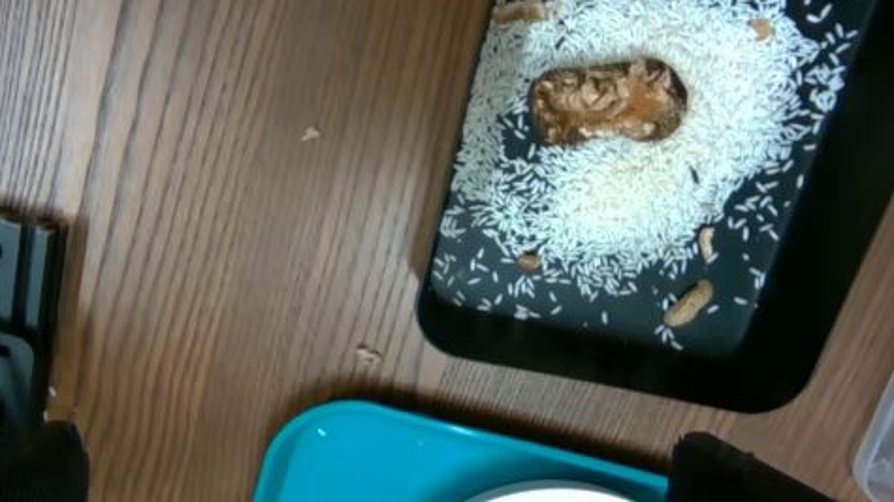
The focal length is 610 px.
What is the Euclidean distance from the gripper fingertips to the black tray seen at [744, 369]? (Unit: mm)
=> 285mm
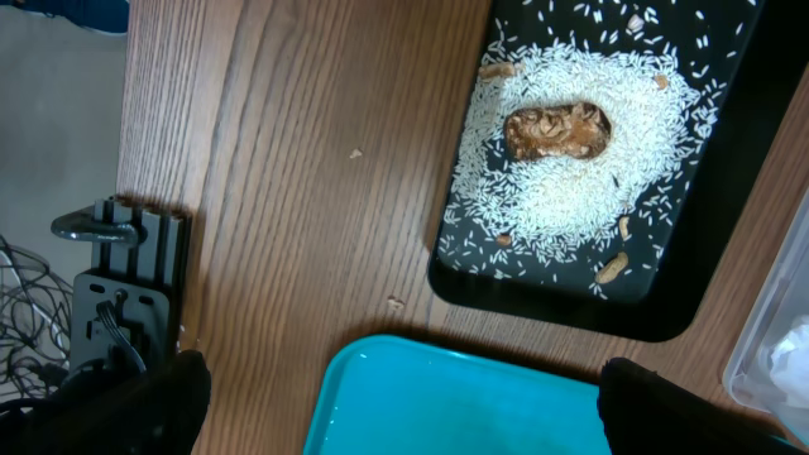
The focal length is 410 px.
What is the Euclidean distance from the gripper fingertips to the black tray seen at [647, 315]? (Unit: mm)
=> 281mm
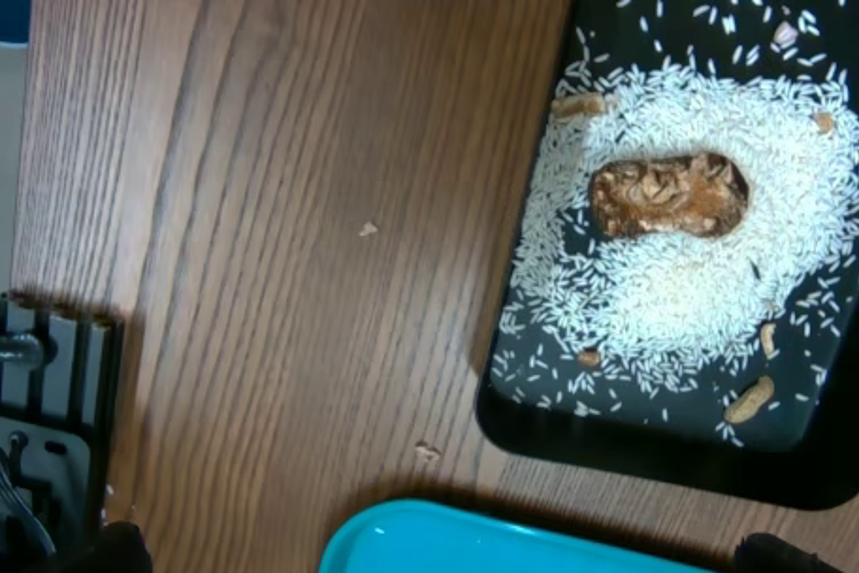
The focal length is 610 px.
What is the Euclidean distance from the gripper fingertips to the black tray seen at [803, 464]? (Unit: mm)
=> 282mm
